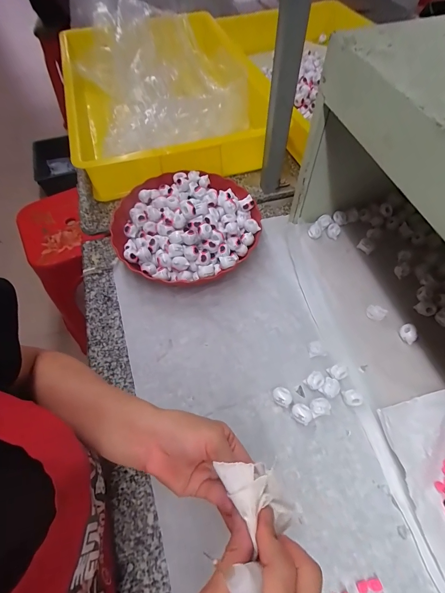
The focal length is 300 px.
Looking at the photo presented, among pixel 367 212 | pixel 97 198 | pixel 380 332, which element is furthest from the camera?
pixel 97 198

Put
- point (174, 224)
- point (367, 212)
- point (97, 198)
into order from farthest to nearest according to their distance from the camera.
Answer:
point (97, 198) > point (367, 212) > point (174, 224)

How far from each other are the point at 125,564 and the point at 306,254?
47.3 centimetres

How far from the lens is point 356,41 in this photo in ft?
1.008

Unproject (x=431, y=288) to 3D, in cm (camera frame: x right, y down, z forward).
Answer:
(31.7, -1.2, 45.6)

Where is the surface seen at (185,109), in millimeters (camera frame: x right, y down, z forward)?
(-72, -360, 579)

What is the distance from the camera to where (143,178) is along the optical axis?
578mm

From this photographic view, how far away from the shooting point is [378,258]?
49.8cm

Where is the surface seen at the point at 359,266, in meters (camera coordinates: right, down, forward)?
(0.227, -0.049, 0.495)

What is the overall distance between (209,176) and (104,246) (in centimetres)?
23.4

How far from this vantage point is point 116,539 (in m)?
0.329

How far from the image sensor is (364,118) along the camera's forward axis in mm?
300

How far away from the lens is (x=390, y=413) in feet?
1.184

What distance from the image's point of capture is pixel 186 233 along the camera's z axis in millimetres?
453

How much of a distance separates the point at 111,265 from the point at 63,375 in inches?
9.48

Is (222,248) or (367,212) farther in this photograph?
(367,212)

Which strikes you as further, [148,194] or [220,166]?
[220,166]

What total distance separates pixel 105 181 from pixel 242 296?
342mm

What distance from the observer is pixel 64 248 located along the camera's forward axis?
896 millimetres

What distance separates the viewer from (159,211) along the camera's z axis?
499mm

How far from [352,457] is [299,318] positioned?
0.194 metres

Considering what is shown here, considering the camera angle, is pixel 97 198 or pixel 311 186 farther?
pixel 97 198

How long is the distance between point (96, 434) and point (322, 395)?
0.277 meters
